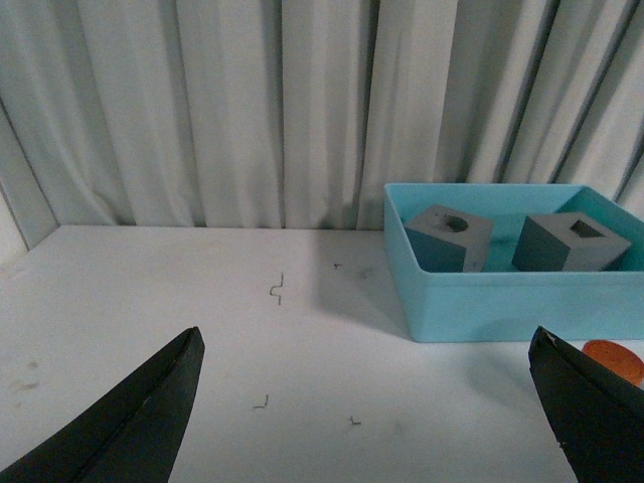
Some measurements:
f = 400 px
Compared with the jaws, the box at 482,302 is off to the right.
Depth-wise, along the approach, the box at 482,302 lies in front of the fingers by 25.9 centimetres.
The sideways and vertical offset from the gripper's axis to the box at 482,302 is 16.1 centimetres right and 19.2 centimetres down.
